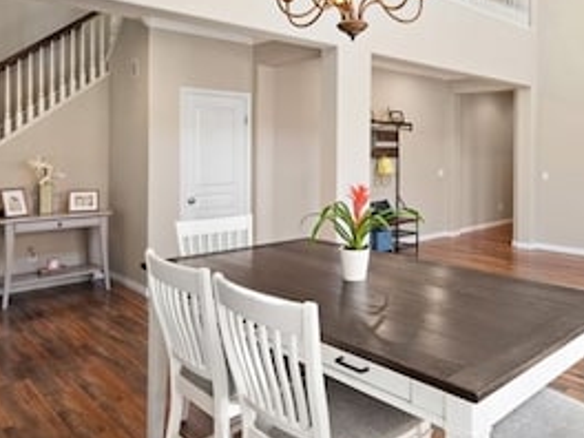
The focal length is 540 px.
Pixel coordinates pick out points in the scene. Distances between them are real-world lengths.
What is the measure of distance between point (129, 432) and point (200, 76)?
11.9 feet

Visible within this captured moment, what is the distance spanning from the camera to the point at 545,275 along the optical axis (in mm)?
5665

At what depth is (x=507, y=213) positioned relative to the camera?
9678mm

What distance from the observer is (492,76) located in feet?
20.3

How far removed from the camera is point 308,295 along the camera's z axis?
2.18 metres

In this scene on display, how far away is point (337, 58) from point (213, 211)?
92.3 inches

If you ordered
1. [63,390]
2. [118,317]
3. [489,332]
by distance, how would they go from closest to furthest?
[489,332] → [63,390] → [118,317]

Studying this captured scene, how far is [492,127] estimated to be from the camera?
903 centimetres

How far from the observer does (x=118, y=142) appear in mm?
5908

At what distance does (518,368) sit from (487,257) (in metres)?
5.55

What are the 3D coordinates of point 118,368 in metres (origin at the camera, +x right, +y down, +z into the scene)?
(-1.04, 0.88, 3.85)

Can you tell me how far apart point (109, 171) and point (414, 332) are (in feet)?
16.4

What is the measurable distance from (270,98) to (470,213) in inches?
171

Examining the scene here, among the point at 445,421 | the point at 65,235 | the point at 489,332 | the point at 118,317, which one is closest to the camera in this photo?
the point at 445,421

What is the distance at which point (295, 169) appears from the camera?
21.6 ft

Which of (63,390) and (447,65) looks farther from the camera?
(447,65)

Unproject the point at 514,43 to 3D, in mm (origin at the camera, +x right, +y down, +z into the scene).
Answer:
(2945, -2319, 6476)

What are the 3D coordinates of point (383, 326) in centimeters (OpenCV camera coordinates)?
(31, 33, 181)

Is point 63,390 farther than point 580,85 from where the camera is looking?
No

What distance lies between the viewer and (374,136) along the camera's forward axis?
24.0 feet

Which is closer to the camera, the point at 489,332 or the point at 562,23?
the point at 489,332

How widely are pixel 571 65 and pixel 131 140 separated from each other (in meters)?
5.50

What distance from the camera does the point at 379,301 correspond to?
6.81ft
